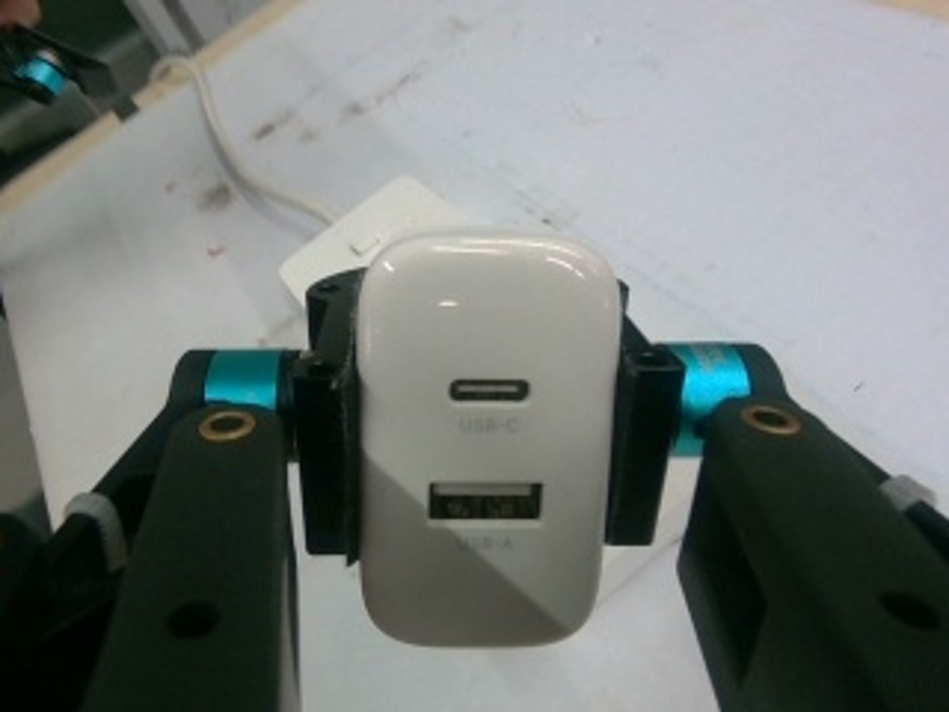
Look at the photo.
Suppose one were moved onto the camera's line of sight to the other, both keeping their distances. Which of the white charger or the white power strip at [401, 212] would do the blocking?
The white charger
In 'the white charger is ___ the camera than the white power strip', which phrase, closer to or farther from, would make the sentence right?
Closer to
